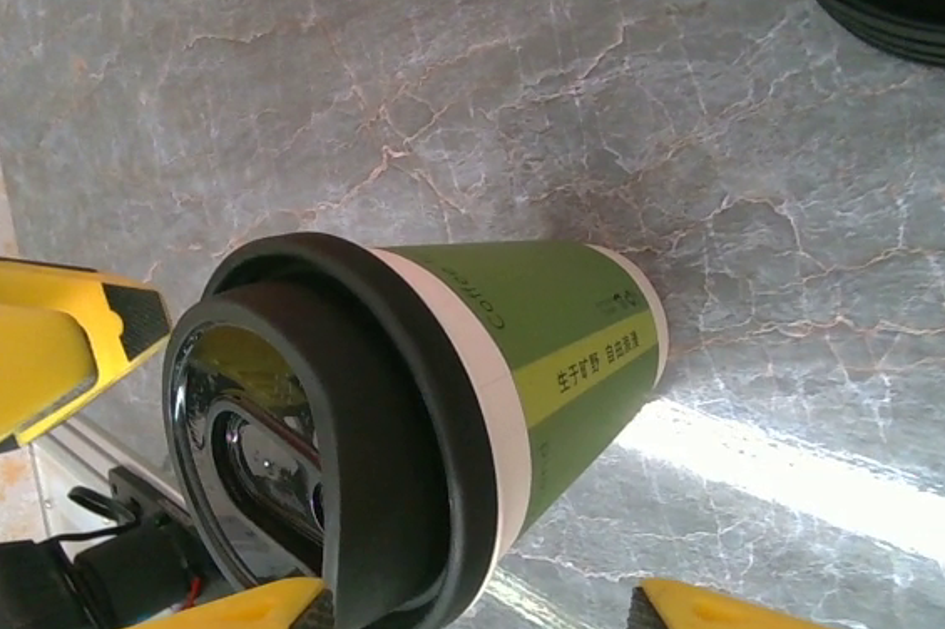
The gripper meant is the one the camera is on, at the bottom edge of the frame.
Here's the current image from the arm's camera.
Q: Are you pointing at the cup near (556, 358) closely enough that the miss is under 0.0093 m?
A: no
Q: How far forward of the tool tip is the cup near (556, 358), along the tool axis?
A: 0.055 m
